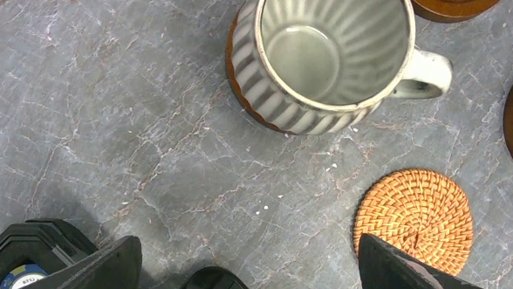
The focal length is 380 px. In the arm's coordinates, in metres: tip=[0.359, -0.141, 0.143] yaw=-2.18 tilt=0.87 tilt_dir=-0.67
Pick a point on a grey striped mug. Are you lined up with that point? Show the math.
Grey striped mug: at (322, 55)
Where the gripper would land if lowered vertically: (237, 219)
Offset right in the picture ≈ 0.061 m
Offset up in the picture ≈ 0.117 m
Picture right, in the arm's axes = (cos(yaw), sin(yaw)) = (cos(-2.18), sin(-2.18)) = (-0.572, -0.820)
Picture up, in the arm's axes = (-sin(yaw), cos(yaw)) = (0.820, -0.572)
Move = offset right × picture right + offset up × picture up = 0.061 × (-0.572, -0.820) + 0.117 × (0.820, -0.572) = (0.061, -0.117) m
Goal = tip + move = (0.359, -0.141) + (0.061, -0.117) = (0.420, -0.258) m
Distance to move = √(0.061² + (-0.117)²) = 0.132 m
Lined up (within 0.02 m)? 0.132 ≥ 0.02, so no
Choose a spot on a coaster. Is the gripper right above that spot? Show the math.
Coaster: at (414, 210)
Where the gripper would land if lowered vertically: (237, 219)
Offset right in the picture ≈ 0.137 m
Offset up in the picture ≈ 0.005 m
Picture right, in the arm's axes = (cos(yaw), sin(yaw)) = (cos(-2.18), sin(-2.18)) = (-0.572, -0.820)
Picture up, in the arm's axes = (-sin(yaw), cos(yaw)) = (0.820, -0.572)
Move = offset right × picture right + offset up × picture up = 0.137 × (-0.572, -0.820) + 0.005 × (0.820, -0.572) = (-0.074, -0.115) m
Goal = tip + move = (0.359, -0.141) + (-0.074, -0.115) = (0.285, -0.256) m
Distance to move = √((-0.074)² + (-0.115)²) = 0.137 m
Lined up (within 0.02 m)? 0.137 ≥ 0.02, so no
